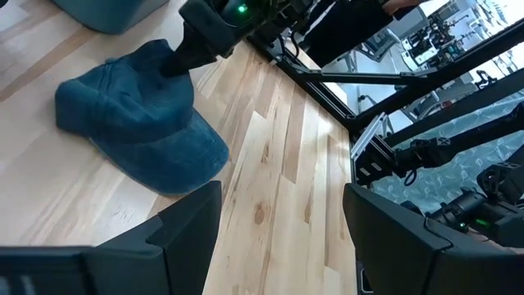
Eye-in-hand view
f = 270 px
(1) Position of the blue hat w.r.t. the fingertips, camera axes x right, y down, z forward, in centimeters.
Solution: [-16.6, -6.7, 18.6]
